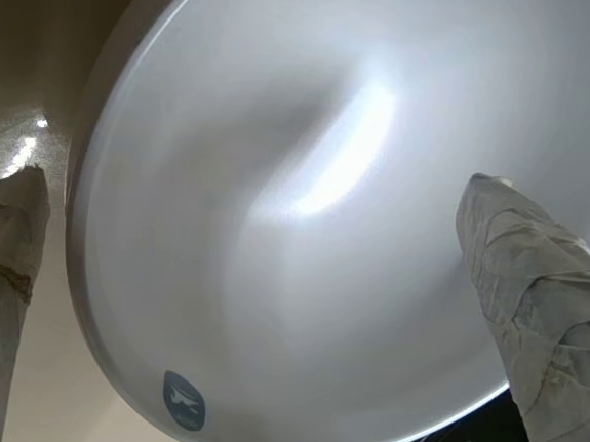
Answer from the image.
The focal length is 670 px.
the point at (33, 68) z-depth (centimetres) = 14.3
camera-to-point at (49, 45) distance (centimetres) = 14.3
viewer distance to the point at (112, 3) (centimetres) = 14.4
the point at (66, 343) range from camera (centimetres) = 18.2
